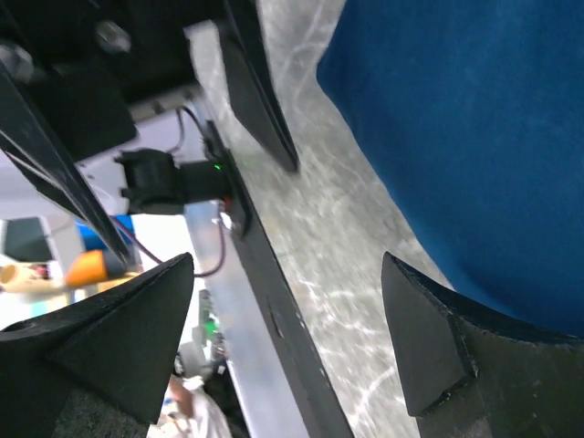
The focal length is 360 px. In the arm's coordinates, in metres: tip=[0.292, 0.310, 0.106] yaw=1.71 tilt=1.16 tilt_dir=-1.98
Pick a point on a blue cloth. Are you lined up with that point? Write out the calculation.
Blue cloth: at (457, 95)
Going straight down, the gripper lands at: (435, 225)
Offset right in the picture: about 0.003 m
Offset up in the picture: about 0.064 m
Picture right, in the arm's axes = (cos(yaw), sin(yaw)) = (cos(1.71), sin(1.71)) = (-0.139, 0.990)
Picture up, in the arm's axes = (-sin(yaw), cos(yaw)) = (-0.990, -0.139)
Move = offset right * picture right + offset up * picture up = 0.003 * (-0.139, 0.990) + 0.064 * (-0.990, -0.139) = (-0.064, -0.006) m
Goal = tip + move = (0.292, 0.310) + (-0.064, -0.006) = (0.228, 0.304) m
Length of the move = sqrt((-0.064)^2 + (-0.006)^2) = 0.064 m
Lined up (within 0.02 m)? 0.064 >= 0.02, so no
